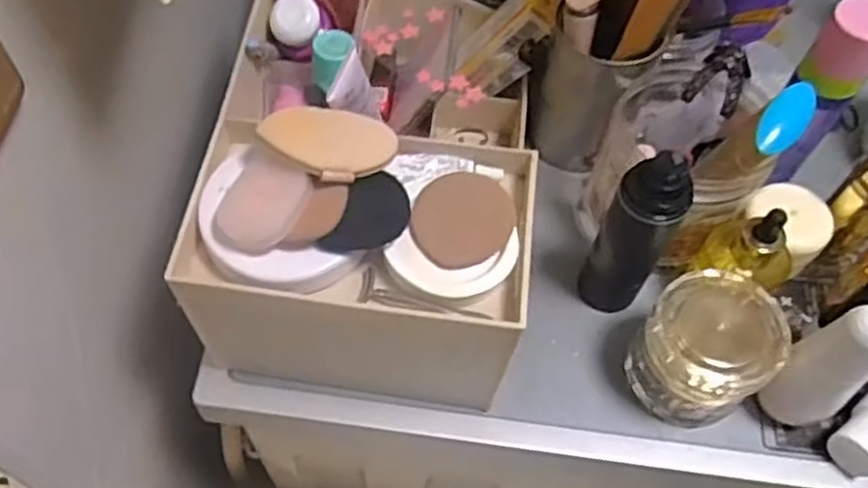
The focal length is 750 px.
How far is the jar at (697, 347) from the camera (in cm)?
44.7
